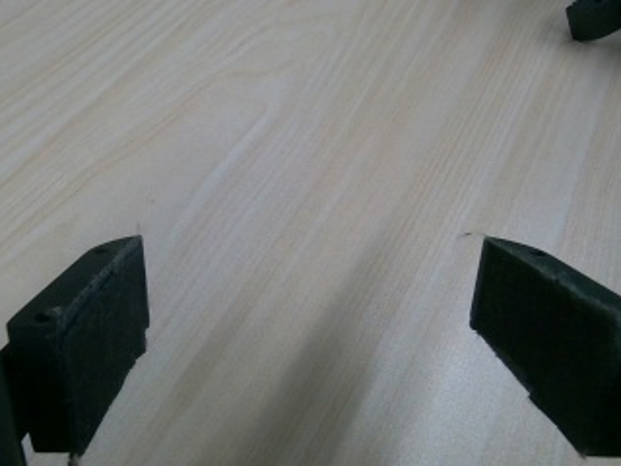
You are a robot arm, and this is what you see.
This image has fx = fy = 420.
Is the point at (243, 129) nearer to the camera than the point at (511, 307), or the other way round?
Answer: The point at (511, 307)
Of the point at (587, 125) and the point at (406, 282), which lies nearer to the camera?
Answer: The point at (406, 282)
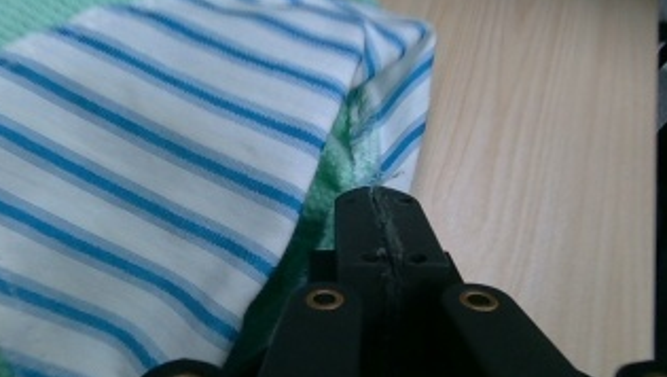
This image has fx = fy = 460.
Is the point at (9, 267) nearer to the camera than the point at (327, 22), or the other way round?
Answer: The point at (9, 267)
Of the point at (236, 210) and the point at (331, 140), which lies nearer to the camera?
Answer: The point at (236, 210)
